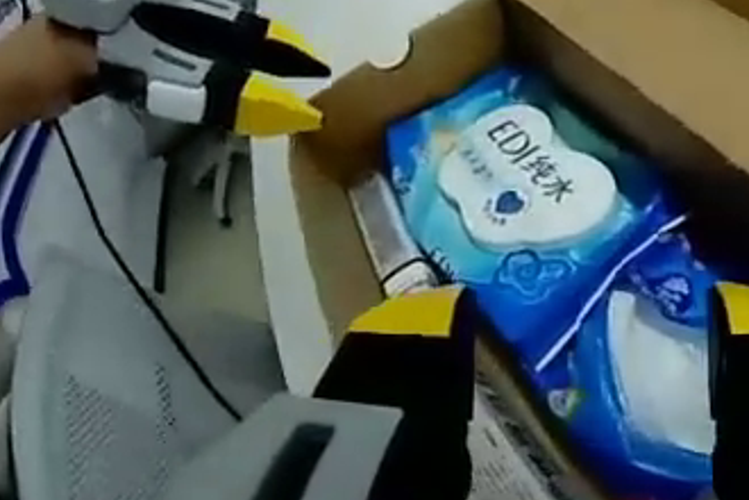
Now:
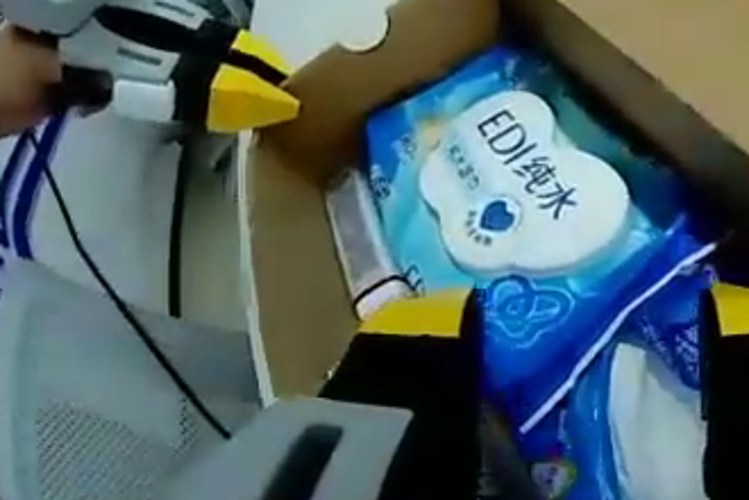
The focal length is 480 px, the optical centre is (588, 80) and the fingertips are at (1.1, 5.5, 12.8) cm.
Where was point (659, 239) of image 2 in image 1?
[640, 216]
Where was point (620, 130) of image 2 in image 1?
[608, 133]
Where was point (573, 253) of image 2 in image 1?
[572, 229]
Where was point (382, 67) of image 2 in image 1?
[401, 83]
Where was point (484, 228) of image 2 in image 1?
[499, 212]
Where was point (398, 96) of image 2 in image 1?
[414, 109]
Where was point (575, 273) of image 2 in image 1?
[575, 245]
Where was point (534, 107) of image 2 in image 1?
[535, 117]
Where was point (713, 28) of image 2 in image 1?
[683, 52]
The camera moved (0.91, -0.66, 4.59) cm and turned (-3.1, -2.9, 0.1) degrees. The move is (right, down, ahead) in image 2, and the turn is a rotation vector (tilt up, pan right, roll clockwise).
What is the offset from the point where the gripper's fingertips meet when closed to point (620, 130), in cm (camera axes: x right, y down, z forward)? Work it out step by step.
Same point in image 1: (608, 133)
Lens distortion: small
Without the rotation = (608, 133) rotated by (3.1, 2.9, -0.1) degrees = (632, 107)
Shift in y = 107 - 130 = -23 px
Pixels from centre = 107 - 80 = 27 px
Depth = (focal length · move down - pixels from centre · move ahead) / shift = (480 · (-0.66) - 27 · 4.59) / (-23) = (-316.8 - 123.93) / (-23) = -440.73 / (-23) = 19.2 cm
Right of the camera = (x - centre x) · depth / focal length = (620 - 588) · 19.2 / 480 = 1.3 cm
Down from the camera = (y - centre y) · depth / focal length = (130 - 80) · 19.2 / 480 = 2.0 cm
Offset = (right, down, depth) - fingertips = (1.3, 2.0, 19.2) - (1.1, 5.5, 12.8) = (0.2, -3.5, 6.4) cm
Between the fingers? no
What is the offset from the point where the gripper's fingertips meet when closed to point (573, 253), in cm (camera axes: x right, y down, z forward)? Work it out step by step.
Same point in image 1: (572, 229)
Lens distortion: small
Without the rotation = (572, 229) rotated by (3.1, 2.9, -0.1) degrees = (597, 201)
Shift in y = 201 - 253 = -52 px
Pixels from centre = 201 - 80 = 121 px
Depth = (focal length · move down - pixels from centre · move ahead) / shift = (480 · (-0.66) - 121 · 4.59) / (-52) = (-316.8 - 555.39) / (-52) = -872.19 / (-52) = 16.8 cm
Right of the camera ≈ -0.6 cm
Down from the camera ≈ 6.3 cm
Offset = (right, down, depth) - fingertips = (-0.6, 6.3, 16.8) - (1.1, 5.5, 12.8) = (-1.7, 0.8, 4.0) cm
Between the fingers? no
